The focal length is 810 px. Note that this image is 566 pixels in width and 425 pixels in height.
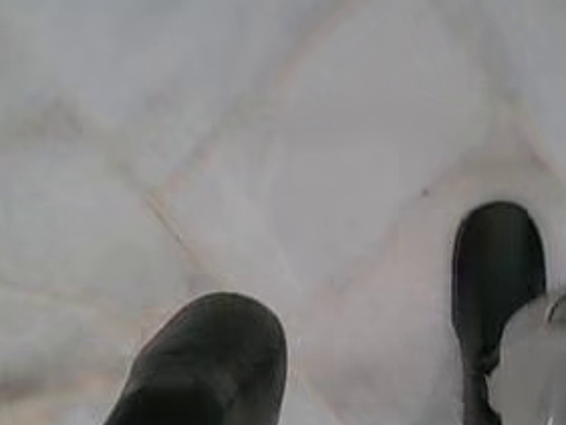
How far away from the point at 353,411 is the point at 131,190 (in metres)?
0.238

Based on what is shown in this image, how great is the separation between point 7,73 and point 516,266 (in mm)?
409

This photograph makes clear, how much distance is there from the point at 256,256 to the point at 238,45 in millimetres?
159

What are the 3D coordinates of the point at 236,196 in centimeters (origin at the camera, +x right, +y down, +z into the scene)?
(-3.4, -1.1, 63.1)

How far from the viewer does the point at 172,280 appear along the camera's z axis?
0.633 m

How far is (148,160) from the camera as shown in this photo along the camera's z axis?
2.105 ft

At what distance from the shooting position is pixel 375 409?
1.981ft

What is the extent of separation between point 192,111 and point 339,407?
0.821ft

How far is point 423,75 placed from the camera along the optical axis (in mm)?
619

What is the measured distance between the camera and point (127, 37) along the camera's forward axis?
649 mm

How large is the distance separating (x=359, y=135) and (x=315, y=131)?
0.110ft

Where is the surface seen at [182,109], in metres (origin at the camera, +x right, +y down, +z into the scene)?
(-0.074, -0.075, 0.640)

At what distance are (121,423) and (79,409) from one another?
582mm

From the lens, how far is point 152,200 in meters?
0.639

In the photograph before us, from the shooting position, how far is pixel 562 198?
599mm

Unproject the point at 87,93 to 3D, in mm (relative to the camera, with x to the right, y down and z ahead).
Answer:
(-145, -87, 650)

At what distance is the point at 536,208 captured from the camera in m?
0.601

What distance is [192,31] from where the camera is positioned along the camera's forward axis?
0.643 metres
